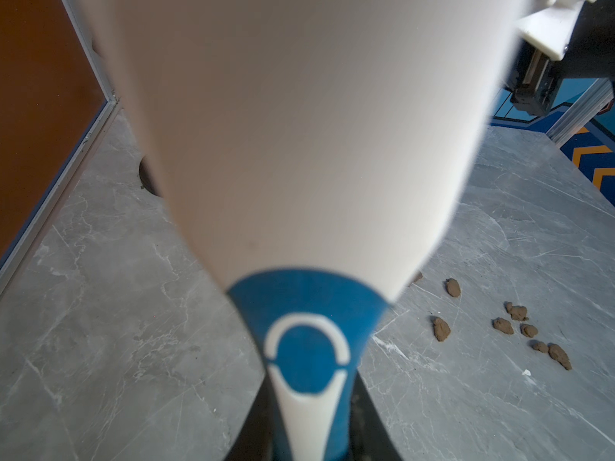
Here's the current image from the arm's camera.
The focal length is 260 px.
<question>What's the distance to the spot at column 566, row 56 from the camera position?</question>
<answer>18 cm.</answer>
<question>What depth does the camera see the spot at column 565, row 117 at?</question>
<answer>74 cm.</answer>
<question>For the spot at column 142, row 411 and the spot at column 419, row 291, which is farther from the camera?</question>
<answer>The spot at column 419, row 291.</answer>
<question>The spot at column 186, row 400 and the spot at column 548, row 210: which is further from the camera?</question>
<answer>The spot at column 548, row 210.</answer>
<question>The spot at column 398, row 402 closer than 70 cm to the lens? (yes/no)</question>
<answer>Yes.</answer>
